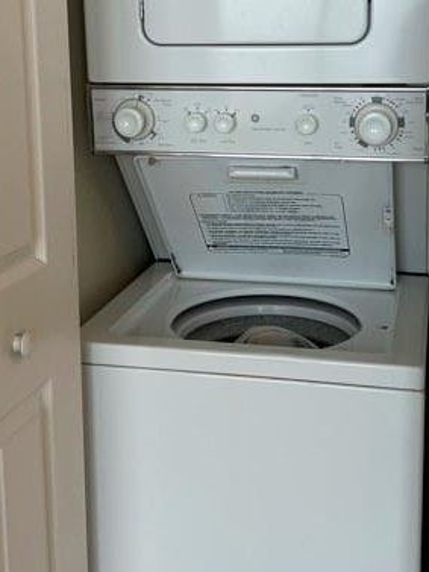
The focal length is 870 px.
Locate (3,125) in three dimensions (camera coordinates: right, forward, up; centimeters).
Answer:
(-33, 134, 25)

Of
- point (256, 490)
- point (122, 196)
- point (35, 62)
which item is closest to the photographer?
point (35, 62)

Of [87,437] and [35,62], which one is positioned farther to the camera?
[87,437]

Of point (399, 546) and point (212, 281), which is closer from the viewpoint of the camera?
point (399, 546)

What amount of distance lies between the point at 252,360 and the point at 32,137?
0.57 metres

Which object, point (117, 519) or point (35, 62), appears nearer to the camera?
point (35, 62)

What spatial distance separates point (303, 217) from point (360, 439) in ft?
1.78

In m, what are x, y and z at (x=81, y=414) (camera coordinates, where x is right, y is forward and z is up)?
(-0.25, 1.70, -0.24)

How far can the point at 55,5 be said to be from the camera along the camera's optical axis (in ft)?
4.81

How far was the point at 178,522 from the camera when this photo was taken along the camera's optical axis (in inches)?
68.9

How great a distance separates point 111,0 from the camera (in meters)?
1.71

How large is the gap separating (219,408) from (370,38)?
76cm

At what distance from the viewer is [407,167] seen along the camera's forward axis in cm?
180

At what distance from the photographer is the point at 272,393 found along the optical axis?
5.33 ft

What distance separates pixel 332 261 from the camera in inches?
78.8

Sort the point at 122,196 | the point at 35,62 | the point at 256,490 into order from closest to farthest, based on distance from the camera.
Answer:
the point at 35,62 → the point at 256,490 → the point at 122,196

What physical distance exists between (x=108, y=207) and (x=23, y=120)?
61 cm

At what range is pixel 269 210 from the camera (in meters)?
1.94

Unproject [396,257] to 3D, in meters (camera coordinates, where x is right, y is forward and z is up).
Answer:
(0.42, 1.99, 0.07)

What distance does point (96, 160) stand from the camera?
1.92 metres

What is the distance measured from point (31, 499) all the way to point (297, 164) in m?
0.83

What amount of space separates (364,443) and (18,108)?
2.77 feet

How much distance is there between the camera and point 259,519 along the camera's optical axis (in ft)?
5.56
